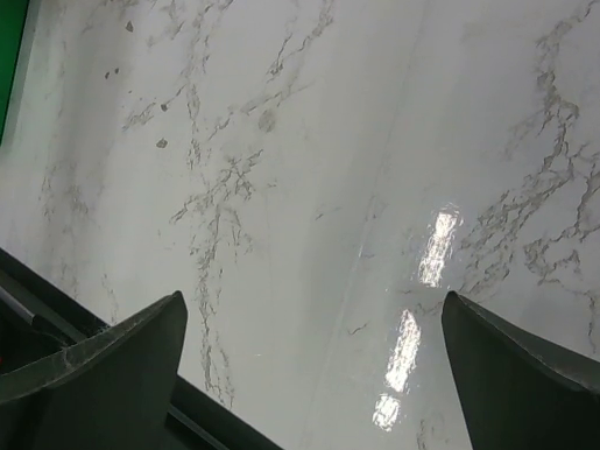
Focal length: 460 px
Is the spot at pixel column 169, row 313 further back in the scene than the spot at pixel column 309, row 400? Yes or no?
no
Identify whichever of the spot at pixel column 345, row 398 and the spot at pixel column 283, row 43 lies farther from the camera.
the spot at pixel column 283, row 43
How far are the spot at pixel column 309, row 400 and the spot at pixel column 345, row 398 from each other?
roughly 22 mm
From this vantage point, how far off is the spot at pixel column 245, row 272?
roughly 266 mm
